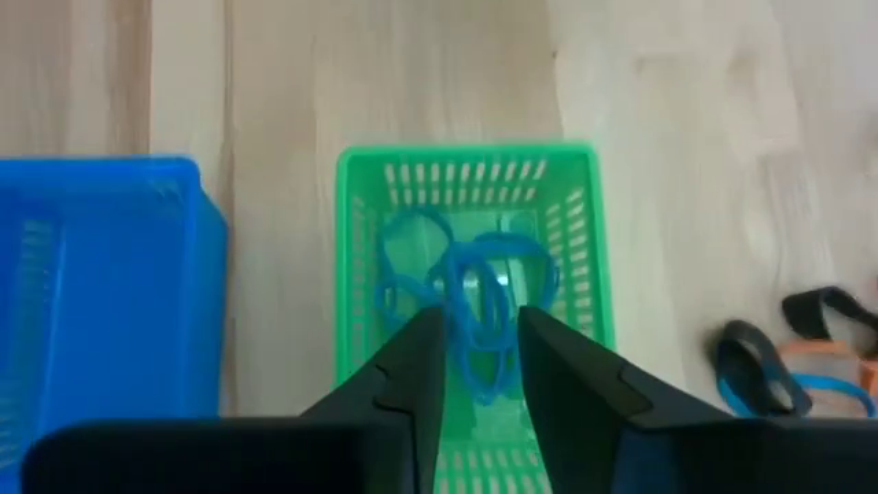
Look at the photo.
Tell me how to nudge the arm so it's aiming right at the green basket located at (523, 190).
3.0 centimeters right, 0.4 centimeters up
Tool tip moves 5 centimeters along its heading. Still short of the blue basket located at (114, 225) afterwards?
Yep
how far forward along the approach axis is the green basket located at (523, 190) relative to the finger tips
12.4 centimeters
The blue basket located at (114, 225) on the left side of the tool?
Yep
